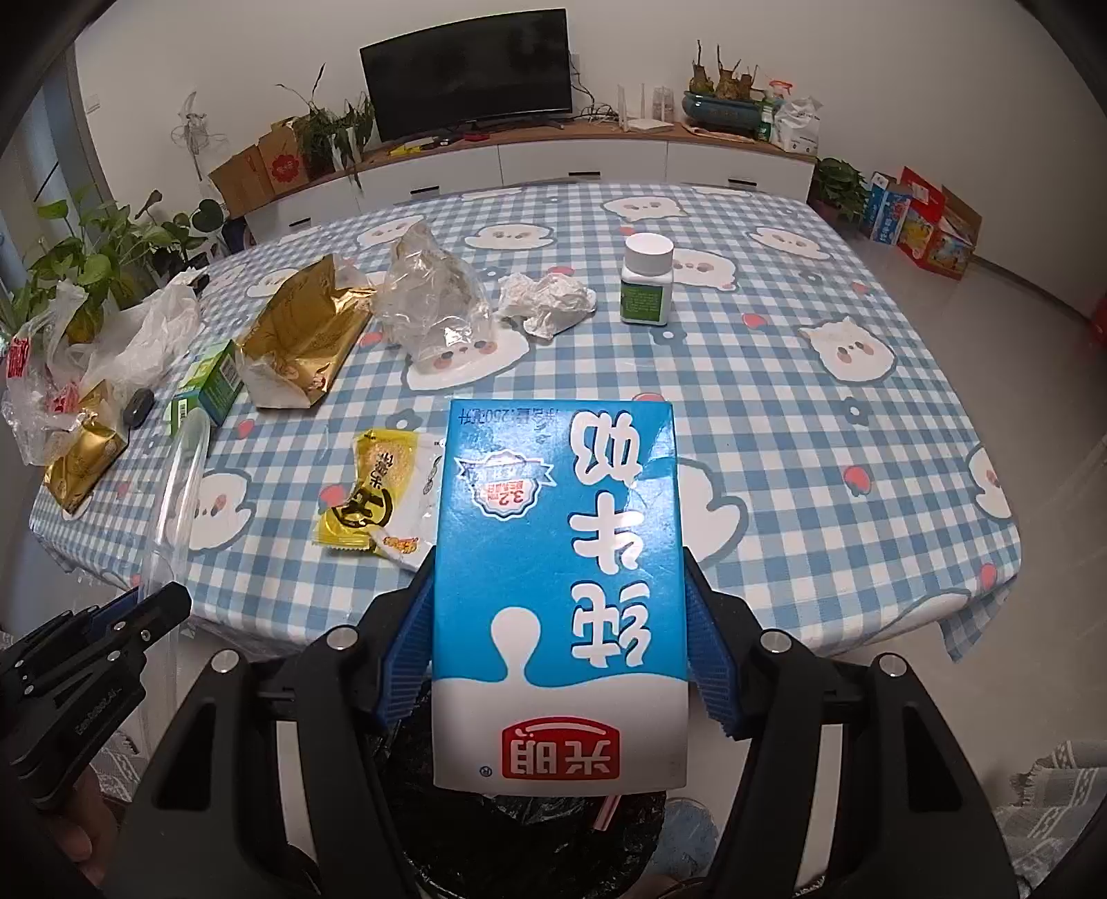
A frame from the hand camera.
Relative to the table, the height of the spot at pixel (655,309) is 2 centimeters.
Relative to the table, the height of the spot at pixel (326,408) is 0 centimeters.
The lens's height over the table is 22 centimeters.
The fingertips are 10 centimeters off the table.
